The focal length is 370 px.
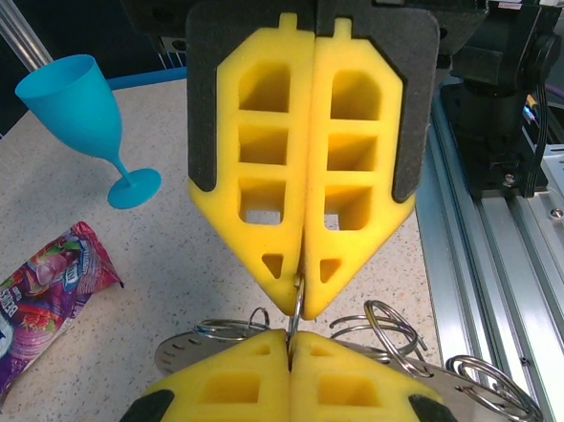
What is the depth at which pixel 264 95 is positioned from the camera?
0.09 meters

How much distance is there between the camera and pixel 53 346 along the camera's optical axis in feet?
1.18

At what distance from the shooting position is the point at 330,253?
83 mm

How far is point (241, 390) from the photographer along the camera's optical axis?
7.3 centimetres

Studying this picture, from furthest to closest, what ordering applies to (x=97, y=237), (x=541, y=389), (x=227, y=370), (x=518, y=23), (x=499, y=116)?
1. (x=97, y=237)
2. (x=499, y=116)
3. (x=518, y=23)
4. (x=541, y=389)
5. (x=227, y=370)

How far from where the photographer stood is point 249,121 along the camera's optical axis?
7.8 cm

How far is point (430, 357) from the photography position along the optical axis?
27.8cm

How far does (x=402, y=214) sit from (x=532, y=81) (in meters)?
0.33

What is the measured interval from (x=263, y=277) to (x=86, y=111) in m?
0.37

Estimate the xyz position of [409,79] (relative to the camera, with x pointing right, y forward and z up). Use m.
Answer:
(0.027, 0.078, 0.028)

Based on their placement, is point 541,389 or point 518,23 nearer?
point 541,389

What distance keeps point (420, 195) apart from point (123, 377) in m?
0.33

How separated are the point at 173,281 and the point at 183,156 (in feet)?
0.69

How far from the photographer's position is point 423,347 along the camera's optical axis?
0.27 metres

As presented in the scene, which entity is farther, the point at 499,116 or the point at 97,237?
the point at 97,237

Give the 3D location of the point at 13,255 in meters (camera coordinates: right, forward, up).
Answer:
(-0.334, 0.461, -0.055)

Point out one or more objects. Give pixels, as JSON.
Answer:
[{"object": "flat dark grey metal keyring", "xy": [185, 349]}]

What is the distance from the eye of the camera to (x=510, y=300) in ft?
0.96
